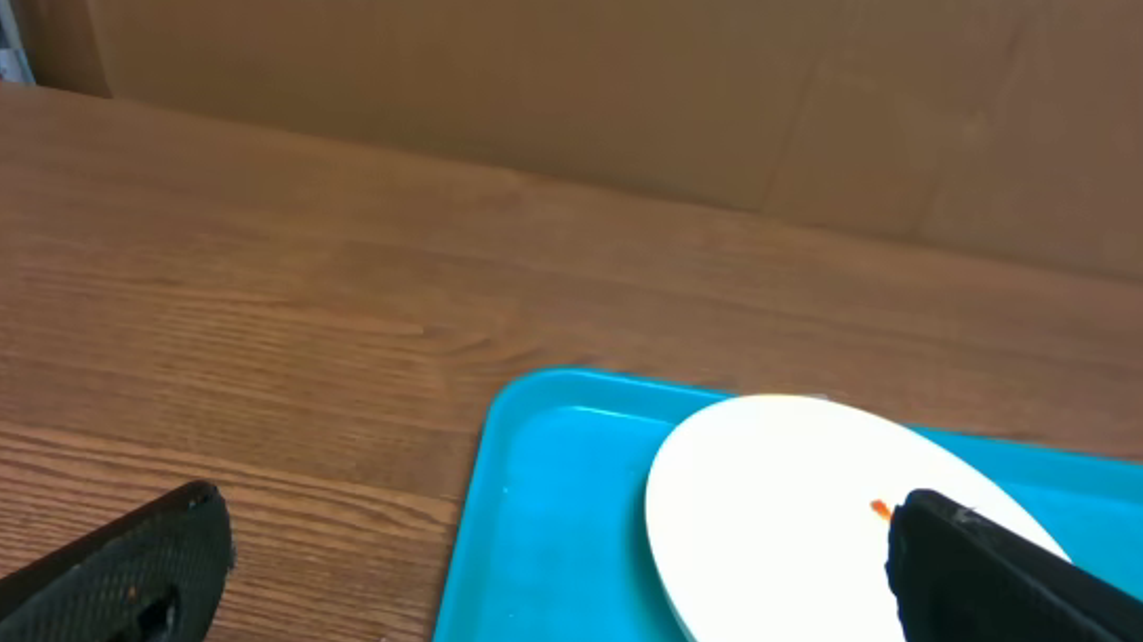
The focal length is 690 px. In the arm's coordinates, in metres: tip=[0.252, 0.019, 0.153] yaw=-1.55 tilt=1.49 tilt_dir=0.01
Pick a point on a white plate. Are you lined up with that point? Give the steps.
White plate: at (779, 510)
Spot straight below the gripper: below the image
Error right in the image ≈ 0.130 m
Error up in the image ≈ 0.153 m
Image right, in the arm's axes = (cos(yaw), sin(yaw)) = (cos(-1.55), sin(-1.55)) = (0.021, -1.000)
Image up, in the arm's axes = (-sin(yaw), cos(yaw)) = (1.000, 0.021)
Move = error right · image right + error up · image up = 0.130 · (0.021, -1.000) + 0.153 · (1.000, 0.021) = (0.156, -0.127) m
New position = tip + move = (0.252, 0.019) + (0.156, -0.127) = (0.408, -0.108) m
Distance to move = √(0.156² + (-0.127)²) = 0.201 m
Lined up (within 0.02 m)? 0.201 ≥ 0.02, so no
